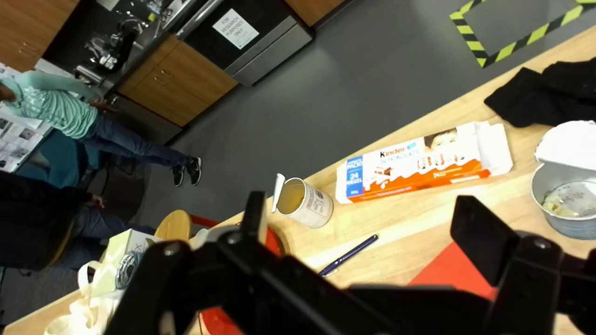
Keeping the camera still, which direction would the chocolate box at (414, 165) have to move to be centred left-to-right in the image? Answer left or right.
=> left
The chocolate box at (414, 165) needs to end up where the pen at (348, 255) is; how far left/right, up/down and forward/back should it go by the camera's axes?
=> left: 106 millimetres / down: 166 millimetres / forward: 42 millimetres
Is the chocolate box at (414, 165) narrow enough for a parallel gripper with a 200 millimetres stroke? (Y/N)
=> Y
